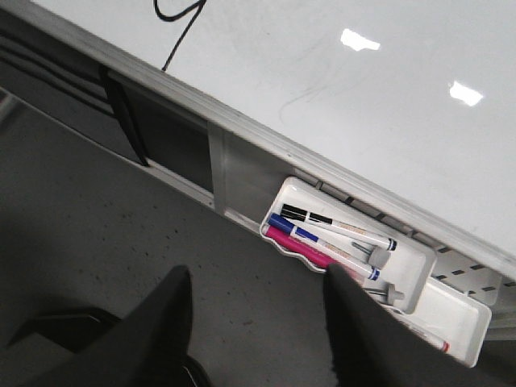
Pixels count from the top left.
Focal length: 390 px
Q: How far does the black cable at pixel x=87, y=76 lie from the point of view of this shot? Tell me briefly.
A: I'd say 50.6 centimeters.
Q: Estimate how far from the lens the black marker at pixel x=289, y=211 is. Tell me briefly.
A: It's 47.5 centimeters away.
